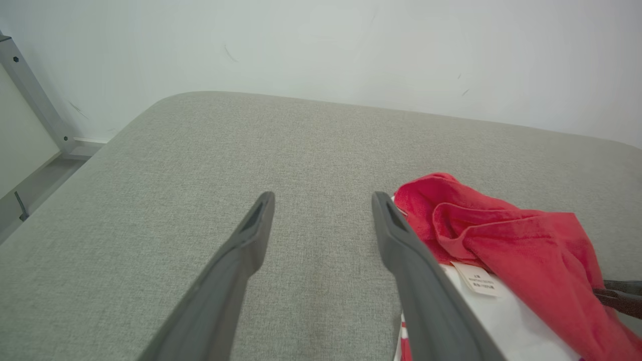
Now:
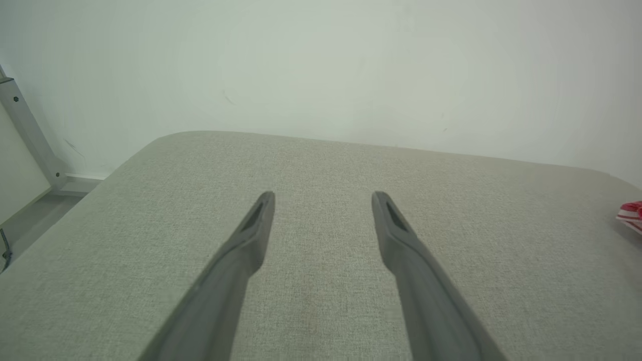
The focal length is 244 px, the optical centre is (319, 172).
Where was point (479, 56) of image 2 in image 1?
[508, 11]
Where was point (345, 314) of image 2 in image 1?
[357, 276]
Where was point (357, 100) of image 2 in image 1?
[371, 60]
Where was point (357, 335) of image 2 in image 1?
[369, 297]
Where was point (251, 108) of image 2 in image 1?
[258, 68]
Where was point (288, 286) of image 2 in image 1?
[299, 247]
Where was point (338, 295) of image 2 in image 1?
[350, 258]
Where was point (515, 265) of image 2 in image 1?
hidden
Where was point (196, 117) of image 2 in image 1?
[201, 78]
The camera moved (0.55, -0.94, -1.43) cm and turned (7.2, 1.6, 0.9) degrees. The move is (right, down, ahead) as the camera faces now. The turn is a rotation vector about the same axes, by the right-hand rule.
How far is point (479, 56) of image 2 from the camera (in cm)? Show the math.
In image 1: (508, 11)
Lens distortion: too large to triangulate
Estimated depth: about 54.0 cm
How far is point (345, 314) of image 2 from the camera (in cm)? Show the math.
In image 1: (357, 276)
Lens distortion: small
Without the rotation = (357, 276) rotated by (-7.2, -1.6, -0.9) degrees = (354, 313)
Shift in x = 354 - 345 = 9 px, too small to triangulate
Estimated depth: about 20.2 cm
